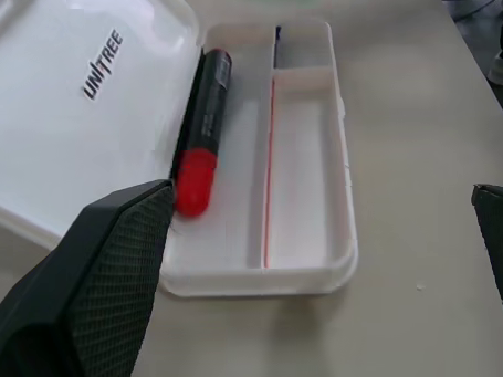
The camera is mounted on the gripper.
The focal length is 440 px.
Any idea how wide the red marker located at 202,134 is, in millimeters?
15 millimeters
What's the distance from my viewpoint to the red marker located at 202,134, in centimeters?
21.1 centimeters
